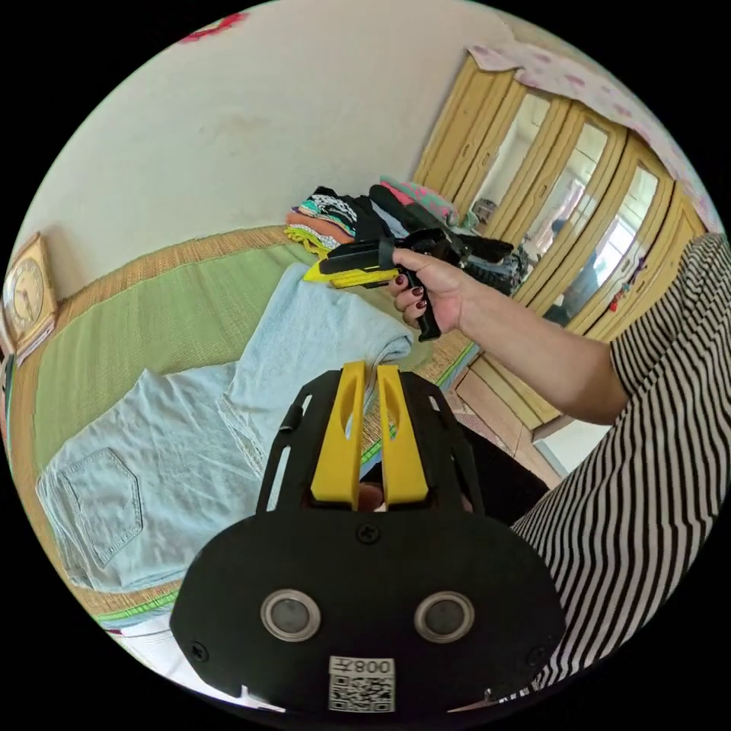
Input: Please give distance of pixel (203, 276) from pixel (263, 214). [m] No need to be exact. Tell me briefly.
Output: Pixel (263, 214) lies at a distance from pixel (203, 276) of about 0.54 m.
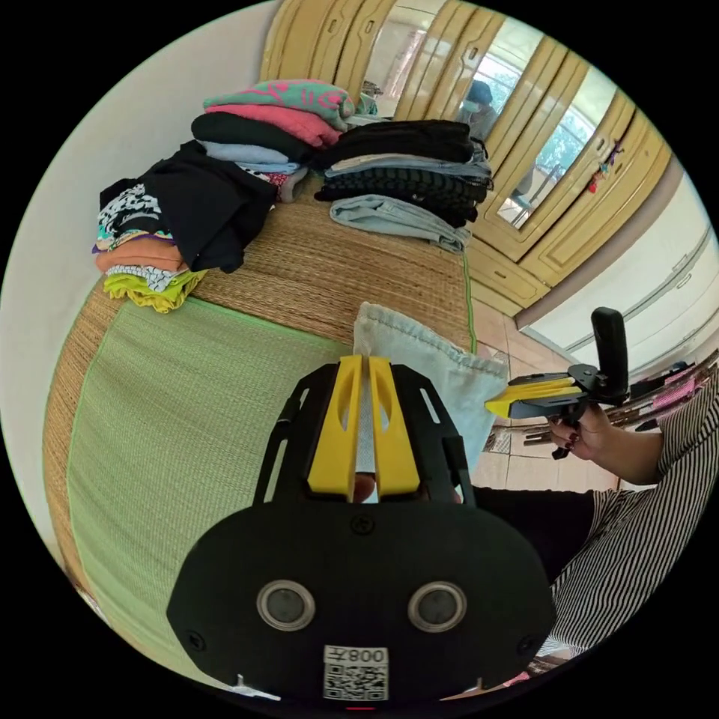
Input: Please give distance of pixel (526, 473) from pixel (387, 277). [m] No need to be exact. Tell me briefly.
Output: Pixel (387, 277) lies at a distance from pixel (526, 473) of about 1.55 m.
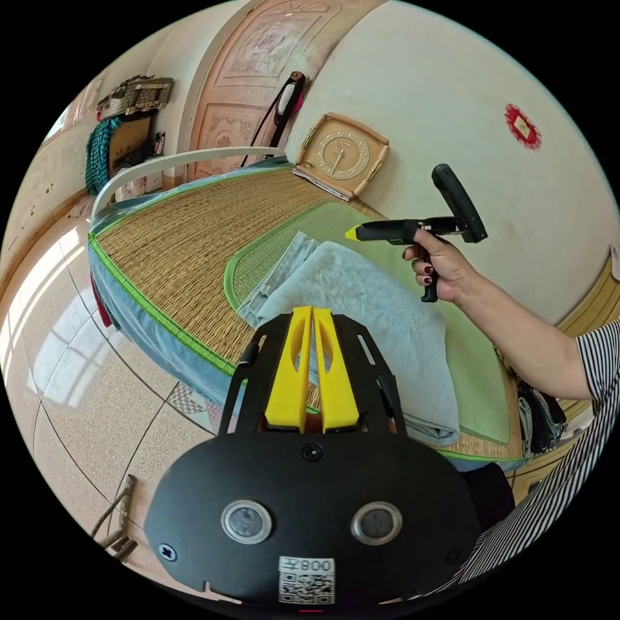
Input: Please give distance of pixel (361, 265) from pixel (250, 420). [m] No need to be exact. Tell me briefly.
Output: Pixel (250, 420) lies at a distance from pixel (361, 265) of about 0.44 m.
